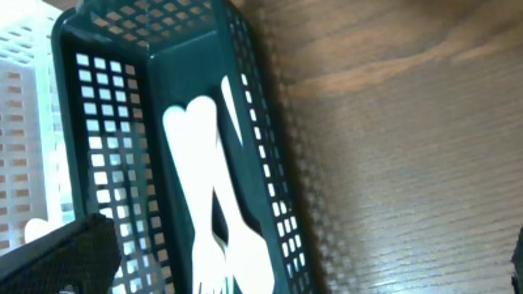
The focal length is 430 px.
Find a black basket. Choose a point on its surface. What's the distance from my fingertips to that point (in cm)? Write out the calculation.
Where the fingertips would meet: pixel (311, 253), depth ≈ 9.5 cm
Black basket: pixel (152, 35), depth ≈ 32.9 cm
Forward = object depth - fingertip depth = 32.9 - 9.5 = 23.4 cm
Right of the fingertips ≈ -12.4 cm
Down from the fingertips ≈ -8.3 cm
Total distance = √(forward² + right² + down²) = √(23.4² + (-12.4)² + (-8.3)²) = 27.8 cm
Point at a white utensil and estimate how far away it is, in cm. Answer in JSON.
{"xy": [190, 127], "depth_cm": 32.5}
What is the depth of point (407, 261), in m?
0.283
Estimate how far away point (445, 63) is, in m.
0.292
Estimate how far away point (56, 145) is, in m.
0.279
